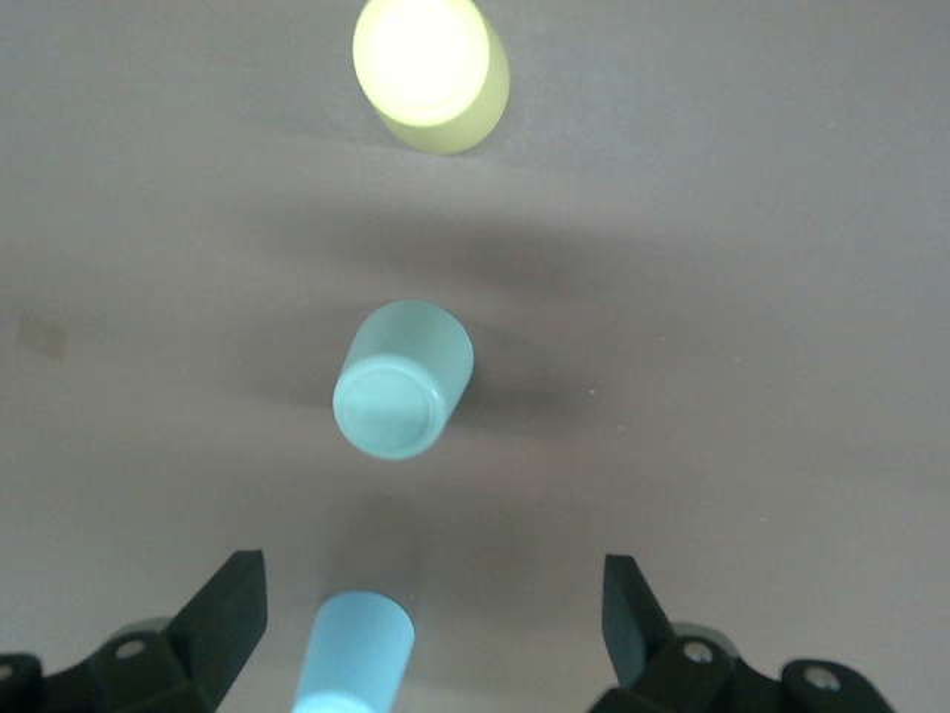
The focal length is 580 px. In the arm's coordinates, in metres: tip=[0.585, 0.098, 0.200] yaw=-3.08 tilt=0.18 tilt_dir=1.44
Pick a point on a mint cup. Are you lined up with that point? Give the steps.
Mint cup: pixel (400, 379)
Going straight down, the gripper lands at: (467, 375)
Gap right in the picture ≈ -0.029 m
Gap up in the picture ≈ 0.016 m
Picture right, in the arm's axes = (cos(yaw), sin(yaw)) = (cos(-3.08), sin(-3.08)) = (-0.998, -0.062)
Picture up, in the arm's axes = (-sin(yaw), cos(yaw)) = (0.062, -0.998)
Move = gap right × picture right + gap up × picture up = -0.029 × (-0.998, -0.062) + 0.016 × (0.062, -0.998) = (0.030, -0.014) m
Target = tip + move = (0.585, 0.098) + (0.030, -0.014) = (0.615, 0.084) m
Length of the move = √(0.030² + (-0.014)²) = 0.033 m
Lined up (within 0.02 m)? 0.033 ≥ 0.02, so no
